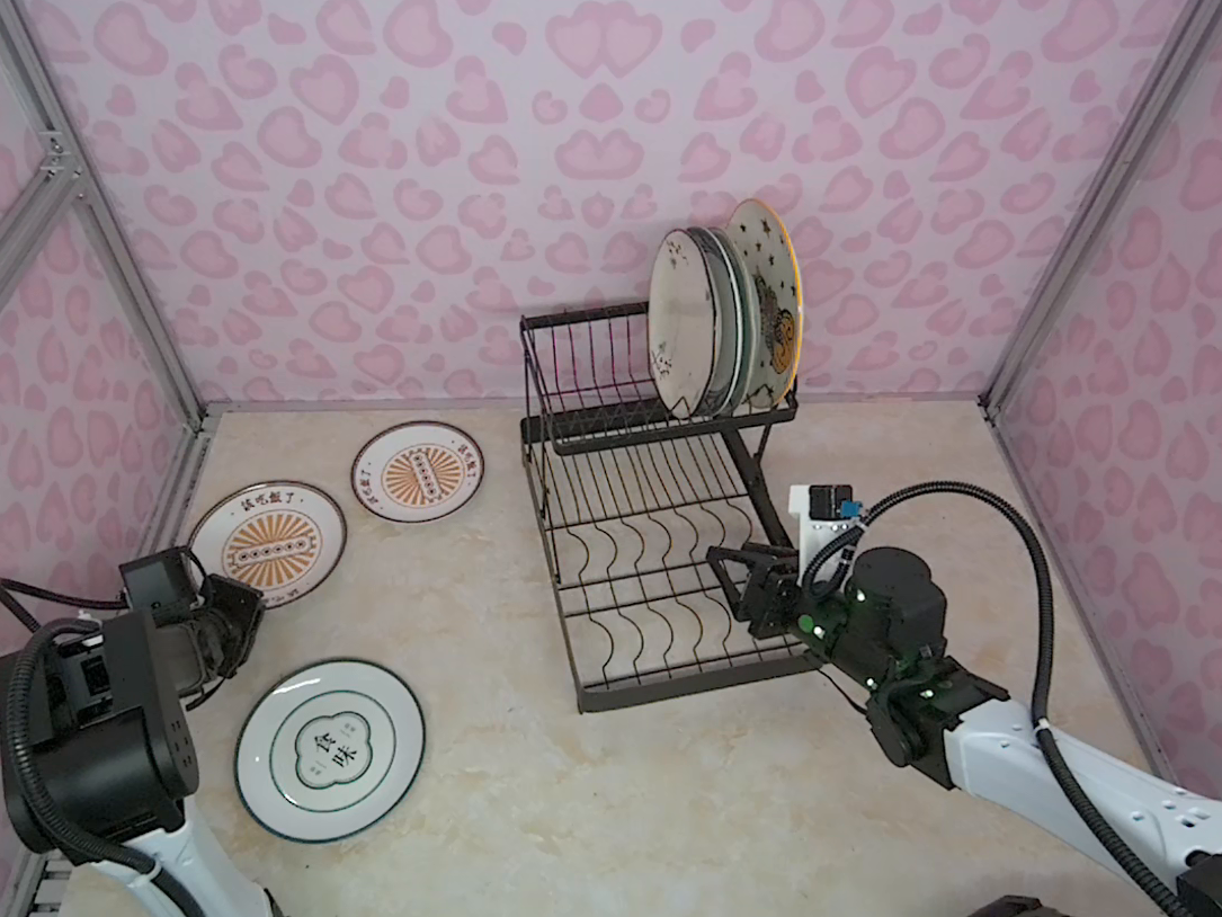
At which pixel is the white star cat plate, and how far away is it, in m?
(764, 232), 0.877 m
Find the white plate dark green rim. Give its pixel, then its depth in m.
(725, 276), 0.809 m
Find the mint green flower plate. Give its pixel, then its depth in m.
(750, 379), 0.836 m
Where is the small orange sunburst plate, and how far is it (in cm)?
(411, 469), 115.2 cm
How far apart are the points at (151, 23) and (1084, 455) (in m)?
1.201
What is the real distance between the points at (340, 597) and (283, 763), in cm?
21.1
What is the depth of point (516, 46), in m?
0.897
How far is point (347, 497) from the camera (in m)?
1.118
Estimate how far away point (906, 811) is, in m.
0.859
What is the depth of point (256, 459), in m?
1.187
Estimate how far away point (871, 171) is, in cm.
99.8
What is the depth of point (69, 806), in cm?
48.7
